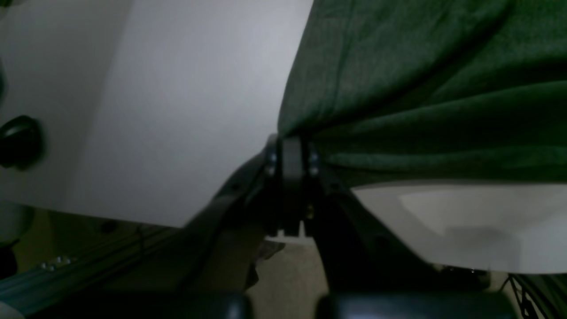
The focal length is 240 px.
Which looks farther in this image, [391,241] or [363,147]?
[363,147]

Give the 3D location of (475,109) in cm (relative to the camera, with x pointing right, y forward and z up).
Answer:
(10.0, 12.8, 2.8)

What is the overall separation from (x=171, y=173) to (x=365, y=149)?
210 millimetres

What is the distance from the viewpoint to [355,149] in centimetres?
15.2

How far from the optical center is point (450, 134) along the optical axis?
0.453ft

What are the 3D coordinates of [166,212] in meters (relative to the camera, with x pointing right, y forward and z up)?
(-0.138, 0.271, -0.057)

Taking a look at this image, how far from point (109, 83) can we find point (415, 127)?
33.5cm

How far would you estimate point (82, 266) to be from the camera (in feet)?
1.477

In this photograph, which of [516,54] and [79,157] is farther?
[79,157]

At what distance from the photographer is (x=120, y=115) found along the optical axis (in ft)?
0.939

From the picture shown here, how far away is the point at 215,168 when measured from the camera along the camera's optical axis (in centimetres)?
24.0

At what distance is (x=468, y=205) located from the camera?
0.535 ft

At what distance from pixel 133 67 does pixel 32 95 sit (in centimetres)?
23.6

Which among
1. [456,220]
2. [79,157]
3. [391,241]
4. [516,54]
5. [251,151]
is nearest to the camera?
[391,241]

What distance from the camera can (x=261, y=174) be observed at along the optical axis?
0.095 meters

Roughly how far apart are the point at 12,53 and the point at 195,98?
0.397 meters

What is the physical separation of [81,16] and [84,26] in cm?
1.4

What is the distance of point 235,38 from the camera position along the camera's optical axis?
0.219 m

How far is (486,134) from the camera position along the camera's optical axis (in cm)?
13.4

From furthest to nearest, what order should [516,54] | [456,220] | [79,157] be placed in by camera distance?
[79,157]
[456,220]
[516,54]

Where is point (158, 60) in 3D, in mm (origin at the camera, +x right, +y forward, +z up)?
(-139, 256, 109)

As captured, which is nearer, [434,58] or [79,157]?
[434,58]

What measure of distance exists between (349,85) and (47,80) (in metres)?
0.439
